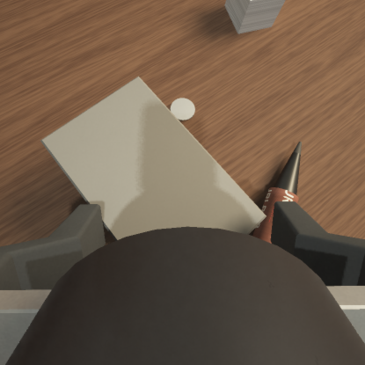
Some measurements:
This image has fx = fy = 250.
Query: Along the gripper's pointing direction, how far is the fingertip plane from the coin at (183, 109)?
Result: 95 mm
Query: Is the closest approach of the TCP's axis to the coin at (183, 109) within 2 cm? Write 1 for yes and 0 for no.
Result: 0
